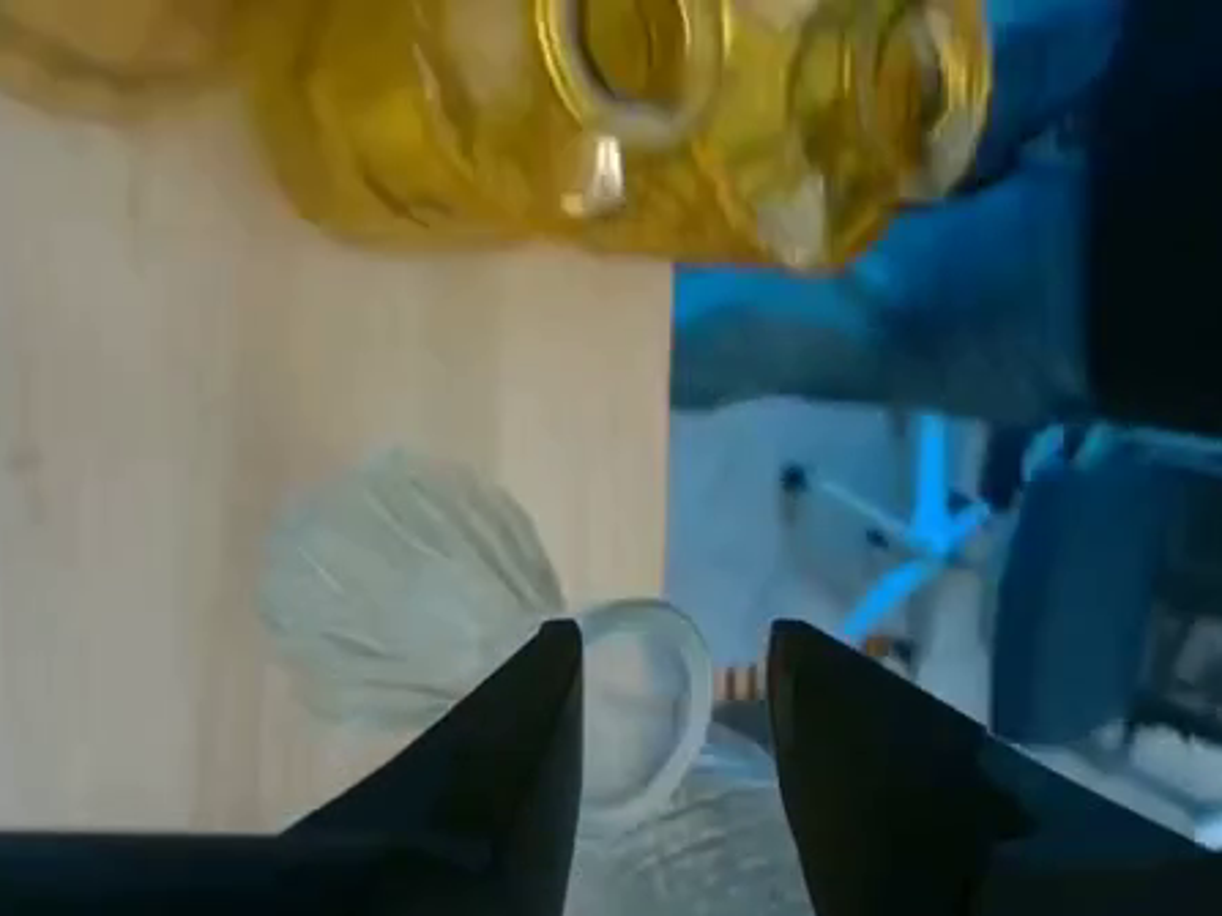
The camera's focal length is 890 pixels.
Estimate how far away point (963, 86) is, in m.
0.178
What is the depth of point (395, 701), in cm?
23.4
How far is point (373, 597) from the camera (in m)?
0.225
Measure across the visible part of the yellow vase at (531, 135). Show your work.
Real size ≈ 15.1 cm
Opposite edges: (263, 135), (977, 135)
Size in the image = 977 − 263 = 714 px
